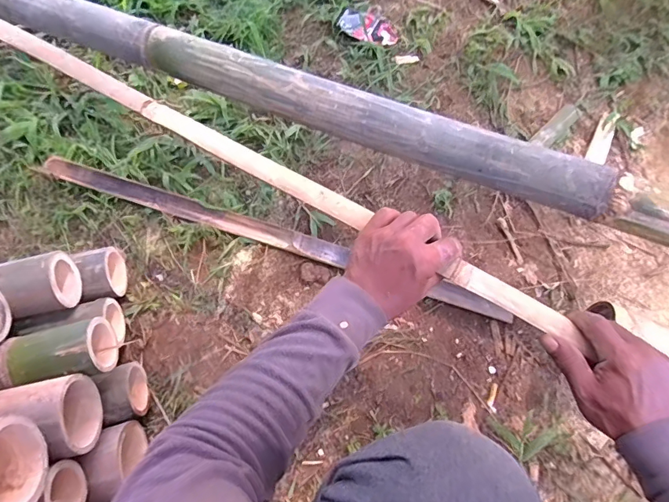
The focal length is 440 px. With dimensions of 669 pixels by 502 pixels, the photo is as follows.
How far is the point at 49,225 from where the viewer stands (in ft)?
2.567

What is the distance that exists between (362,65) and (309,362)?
0.699 metres

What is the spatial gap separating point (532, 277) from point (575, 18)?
24.19 inches

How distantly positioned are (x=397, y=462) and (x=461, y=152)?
0.379 meters

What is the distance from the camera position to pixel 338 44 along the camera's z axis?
91.9cm

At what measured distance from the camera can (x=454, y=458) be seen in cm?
26.3

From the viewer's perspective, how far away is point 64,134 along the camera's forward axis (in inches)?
32.82

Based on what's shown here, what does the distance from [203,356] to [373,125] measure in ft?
1.397

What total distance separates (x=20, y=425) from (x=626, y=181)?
671mm

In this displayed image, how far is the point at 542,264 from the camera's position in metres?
0.737

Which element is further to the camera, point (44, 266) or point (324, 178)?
point (324, 178)

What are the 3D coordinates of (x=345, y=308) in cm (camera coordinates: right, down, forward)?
(1.1, 5.4, 41.1)

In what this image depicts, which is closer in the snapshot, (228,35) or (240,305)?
(240,305)

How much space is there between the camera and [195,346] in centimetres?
68.4

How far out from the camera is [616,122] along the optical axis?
83.8cm

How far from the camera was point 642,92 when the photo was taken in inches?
34.66

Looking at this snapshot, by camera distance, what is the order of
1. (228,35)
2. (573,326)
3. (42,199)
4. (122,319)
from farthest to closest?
(228,35)
(42,199)
(122,319)
(573,326)

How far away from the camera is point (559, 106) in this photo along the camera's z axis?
865 millimetres

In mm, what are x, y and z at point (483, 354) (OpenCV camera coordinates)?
(229, 159, 679)

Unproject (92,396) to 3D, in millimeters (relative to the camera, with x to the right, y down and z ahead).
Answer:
(-296, 178, 540)

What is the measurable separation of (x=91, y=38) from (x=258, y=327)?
0.536 meters

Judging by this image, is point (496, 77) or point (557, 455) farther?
point (496, 77)

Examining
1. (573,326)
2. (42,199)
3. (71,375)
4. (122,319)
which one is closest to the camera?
(573,326)
